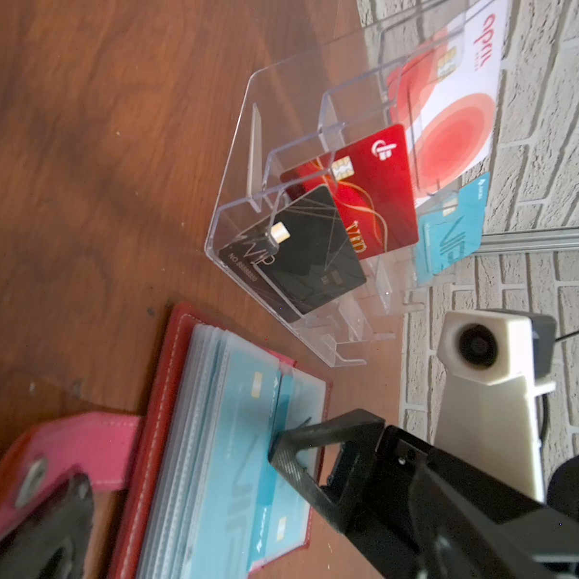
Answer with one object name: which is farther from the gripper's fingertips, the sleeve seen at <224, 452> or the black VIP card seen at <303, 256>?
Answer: black VIP card
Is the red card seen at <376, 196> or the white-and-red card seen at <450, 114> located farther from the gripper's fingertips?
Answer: white-and-red card
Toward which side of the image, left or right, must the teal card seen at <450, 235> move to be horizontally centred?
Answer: left
